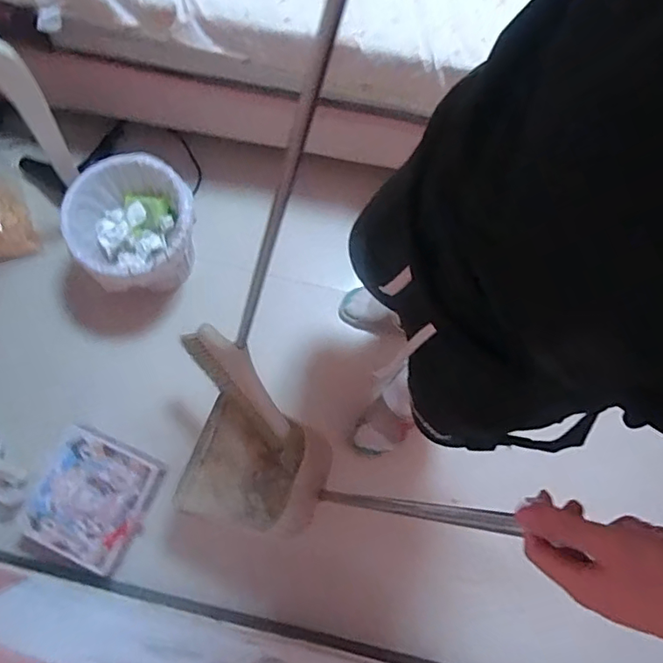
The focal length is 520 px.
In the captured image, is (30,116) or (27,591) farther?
(30,116)

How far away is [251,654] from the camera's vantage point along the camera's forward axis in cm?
99.2

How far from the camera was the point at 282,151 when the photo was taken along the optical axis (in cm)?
135.7

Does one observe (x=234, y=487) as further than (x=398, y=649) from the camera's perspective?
No

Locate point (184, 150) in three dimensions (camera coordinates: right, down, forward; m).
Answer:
(-0.381, -0.465, 1.319)

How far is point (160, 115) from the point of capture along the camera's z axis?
4.378 feet

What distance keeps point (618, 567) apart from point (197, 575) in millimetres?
1080

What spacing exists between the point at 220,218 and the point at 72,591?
97.3cm

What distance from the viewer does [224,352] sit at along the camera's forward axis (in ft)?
3.304

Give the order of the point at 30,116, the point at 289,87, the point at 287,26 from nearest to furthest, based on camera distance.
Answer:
the point at 287,26 → the point at 289,87 → the point at 30,116

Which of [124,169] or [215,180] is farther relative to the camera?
[215,180]

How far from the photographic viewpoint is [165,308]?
1.485m

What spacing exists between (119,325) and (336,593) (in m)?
0.916

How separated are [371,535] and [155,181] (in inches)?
40.16

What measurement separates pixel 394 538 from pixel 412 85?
1059 millimetres

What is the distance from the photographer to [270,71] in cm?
106.6

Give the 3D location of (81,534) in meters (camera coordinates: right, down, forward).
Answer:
(-0.543, 0.440, 1.083)

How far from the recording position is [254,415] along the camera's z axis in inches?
41.26

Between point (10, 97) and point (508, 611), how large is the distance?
1.625 meters

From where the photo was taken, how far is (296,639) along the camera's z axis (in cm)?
113.4

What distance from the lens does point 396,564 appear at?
1299mm

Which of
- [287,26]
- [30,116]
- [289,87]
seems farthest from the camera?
[30,116]

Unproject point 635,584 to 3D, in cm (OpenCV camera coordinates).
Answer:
(20.0, 16.8, 35.2)
